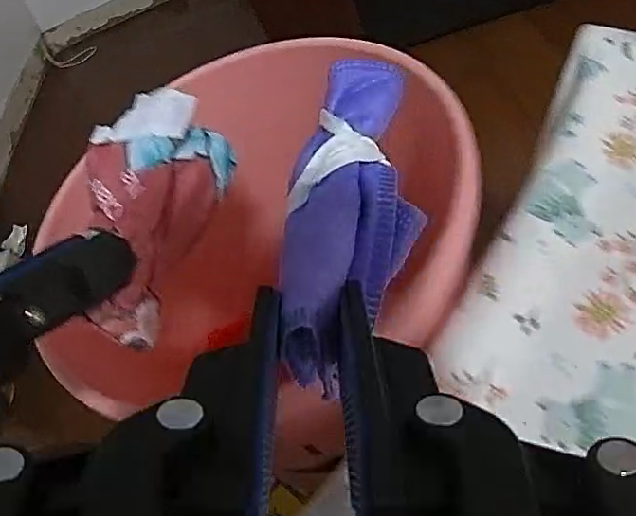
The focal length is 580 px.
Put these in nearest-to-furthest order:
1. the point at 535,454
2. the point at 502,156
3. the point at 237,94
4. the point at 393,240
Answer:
the point at 535,454 < the point at 393,240 < the point at 237,94 < the point at 502,156

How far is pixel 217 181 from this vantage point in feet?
0.642

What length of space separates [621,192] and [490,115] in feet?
2.535

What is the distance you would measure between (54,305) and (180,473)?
0.304ft

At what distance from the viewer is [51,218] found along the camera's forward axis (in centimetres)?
29.2

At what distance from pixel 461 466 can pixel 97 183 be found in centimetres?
14.6

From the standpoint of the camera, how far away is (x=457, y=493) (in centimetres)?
6.9

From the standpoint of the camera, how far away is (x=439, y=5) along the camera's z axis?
102.7 centimetres

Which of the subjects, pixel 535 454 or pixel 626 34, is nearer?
pixel 535 454

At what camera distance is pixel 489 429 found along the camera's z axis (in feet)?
0.251

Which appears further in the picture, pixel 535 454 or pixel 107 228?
pixel 107 228

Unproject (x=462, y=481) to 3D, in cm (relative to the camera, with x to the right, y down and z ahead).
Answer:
(1.8, 2.9, 6.8)

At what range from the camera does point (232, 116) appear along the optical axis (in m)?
0.347

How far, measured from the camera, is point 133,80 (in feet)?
4.662

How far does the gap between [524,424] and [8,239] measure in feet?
4.110

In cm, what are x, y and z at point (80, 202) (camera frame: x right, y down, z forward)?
(-13.4, -2.8, 30.9)

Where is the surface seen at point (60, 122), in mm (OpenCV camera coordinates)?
(-687, -341, 1415)

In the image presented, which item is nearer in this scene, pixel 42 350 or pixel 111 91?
pixel 42 350

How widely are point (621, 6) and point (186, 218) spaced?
1.157m

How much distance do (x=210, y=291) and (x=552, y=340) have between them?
250 millimetres

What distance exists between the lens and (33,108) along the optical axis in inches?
60.05

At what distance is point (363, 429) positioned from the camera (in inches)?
3.25

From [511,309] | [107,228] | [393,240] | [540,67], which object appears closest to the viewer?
[393,240]
